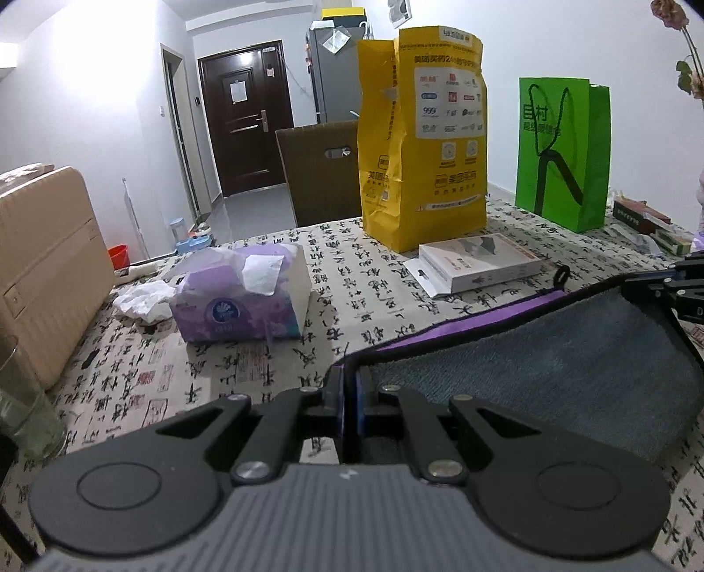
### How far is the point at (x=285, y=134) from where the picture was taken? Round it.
39 in.

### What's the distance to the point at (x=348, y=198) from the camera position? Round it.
43 in.

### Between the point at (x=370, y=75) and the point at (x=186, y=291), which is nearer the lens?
The point at (x=186, y=291).

